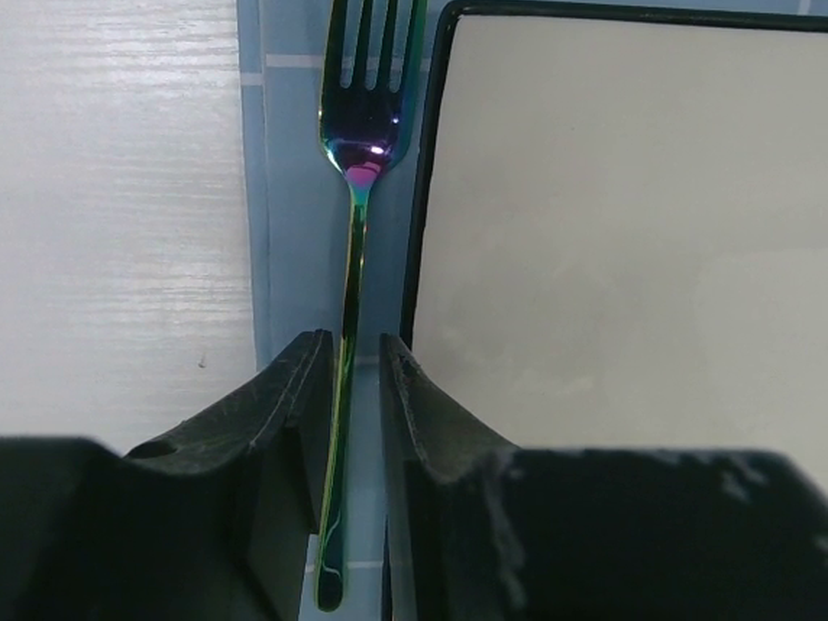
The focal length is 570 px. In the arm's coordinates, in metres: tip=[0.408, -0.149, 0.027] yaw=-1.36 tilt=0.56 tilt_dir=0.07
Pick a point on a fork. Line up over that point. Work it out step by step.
Fork: at (366, 120)
Spot straight below the gripper: (351, 323)
Gap right in the picture ≈ 0.004 m
Gap up in the picture ≈ 0.055 m
Picture right, in the arm's axes = (cos(yaw), sin(yaw)) = (cos(-1.36), sin(-1.36)) = (0.209, -0.978)
Picture up, in the arm's axes = (-sin(yaw), cos(yaw)) = (0.978, 0.209)
Move = gap right * picture right + gap up * picture up = 0.004 * (0.209, -0.978) + 0.055 * (0.978, 0.209) = (0.055, 0.008) m
Target = tip + move = (0.408, -0.149) + (0.055, 0.008) = (0.463, -0.141) m
Length of the move = sqrt(0.055^2 + 0.008^2) = 0.056 m
Already lined up (within 0.02 m)? 0.056 >= 0.02, so no
